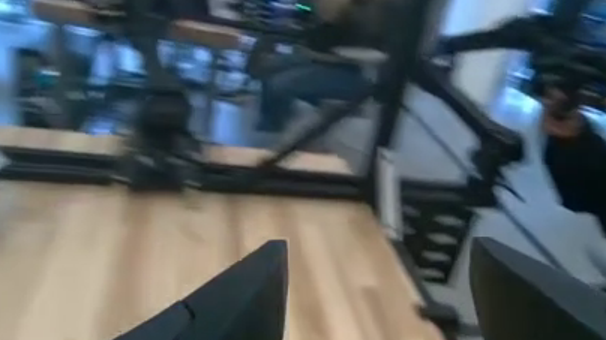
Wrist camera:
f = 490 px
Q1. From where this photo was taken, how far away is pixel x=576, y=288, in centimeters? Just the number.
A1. 7.6

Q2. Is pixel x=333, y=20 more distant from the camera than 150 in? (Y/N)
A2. N.

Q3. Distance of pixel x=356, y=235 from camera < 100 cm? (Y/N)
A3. Y.

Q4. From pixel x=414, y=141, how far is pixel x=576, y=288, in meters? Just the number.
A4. 3.249

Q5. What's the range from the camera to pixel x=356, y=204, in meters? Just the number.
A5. 0.859

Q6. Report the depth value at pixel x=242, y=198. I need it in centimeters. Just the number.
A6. 81.0

